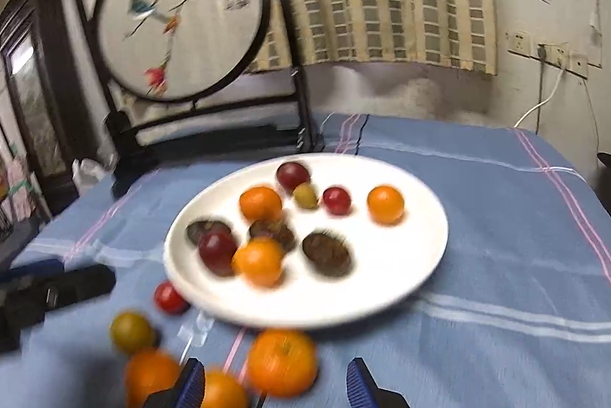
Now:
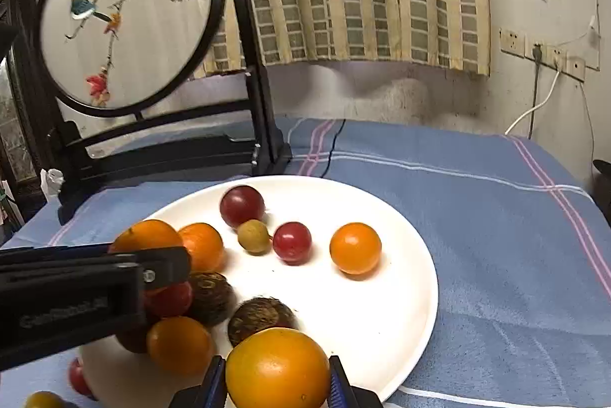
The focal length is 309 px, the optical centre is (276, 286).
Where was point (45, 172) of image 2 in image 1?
[78, 164]
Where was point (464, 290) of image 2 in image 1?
[472, 238]
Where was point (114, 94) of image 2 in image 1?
[172, 85]
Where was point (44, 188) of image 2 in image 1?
[77, 179]
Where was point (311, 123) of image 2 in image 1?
[339, 117]
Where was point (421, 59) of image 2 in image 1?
[434, 61]
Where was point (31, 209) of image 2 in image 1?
[60, 201]
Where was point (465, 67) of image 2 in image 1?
[475, 67]
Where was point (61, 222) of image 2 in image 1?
[114, 198]
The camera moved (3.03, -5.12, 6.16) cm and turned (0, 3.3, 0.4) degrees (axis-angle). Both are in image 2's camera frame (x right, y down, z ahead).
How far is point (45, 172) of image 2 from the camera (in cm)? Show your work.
Same point in image 1: (78, 164)
Lens distortion: too large to triangulate
Estimated depth ≈ 94.1 cm
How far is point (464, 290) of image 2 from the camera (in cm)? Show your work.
Same point in image 1: (472, 238)
Lens distortion: too large to triangulate
Estimated depth ≈ 20.4 cm
